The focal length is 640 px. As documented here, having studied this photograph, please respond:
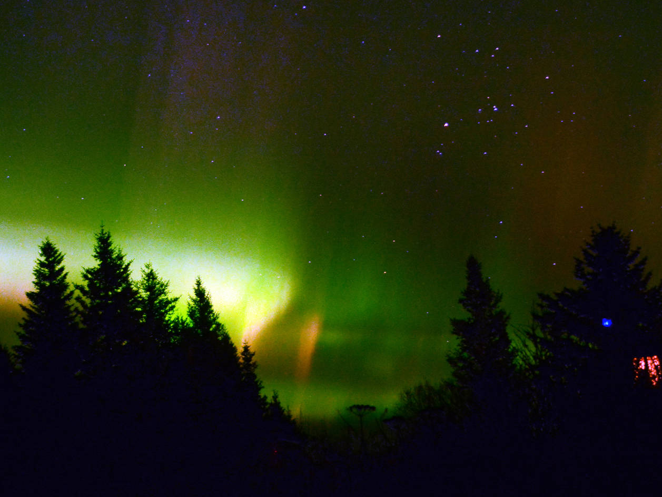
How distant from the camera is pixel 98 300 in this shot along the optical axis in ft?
130

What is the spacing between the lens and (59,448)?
1051cm

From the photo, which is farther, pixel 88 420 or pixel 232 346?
pixel 232 346

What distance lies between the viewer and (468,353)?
46.7 metres

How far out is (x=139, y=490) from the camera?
991 centimetres

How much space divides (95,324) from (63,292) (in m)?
3.14

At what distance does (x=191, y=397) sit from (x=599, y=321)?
28515 millimetres

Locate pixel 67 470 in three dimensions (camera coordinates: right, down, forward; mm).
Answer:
(-4396, 3697, 10265)

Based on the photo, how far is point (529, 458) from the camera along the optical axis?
8648 mm

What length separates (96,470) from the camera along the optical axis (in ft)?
33.6

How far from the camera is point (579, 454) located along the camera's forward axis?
28.3 ft

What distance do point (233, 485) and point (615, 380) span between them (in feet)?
19.1

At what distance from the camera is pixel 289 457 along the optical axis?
1078 centimetres

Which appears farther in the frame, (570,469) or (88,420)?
(88,420)

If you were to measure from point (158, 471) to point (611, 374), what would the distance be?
273 inches

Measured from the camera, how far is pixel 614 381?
9.26m

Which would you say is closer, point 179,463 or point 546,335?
point 179,463

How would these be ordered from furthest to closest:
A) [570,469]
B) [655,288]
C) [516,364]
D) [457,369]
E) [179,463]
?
[457,369] → [655,288] → [516,364] → [179,463] → [570,469]

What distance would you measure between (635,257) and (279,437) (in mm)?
32440

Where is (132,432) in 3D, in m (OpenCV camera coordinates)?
(-3.37, 3.12, 10.55)

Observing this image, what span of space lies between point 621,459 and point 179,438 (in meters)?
6.53

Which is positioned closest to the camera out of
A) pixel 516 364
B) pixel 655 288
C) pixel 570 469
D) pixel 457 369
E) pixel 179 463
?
pixel 570 469

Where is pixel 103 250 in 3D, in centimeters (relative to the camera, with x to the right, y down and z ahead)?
(-1535, 12, 4189)
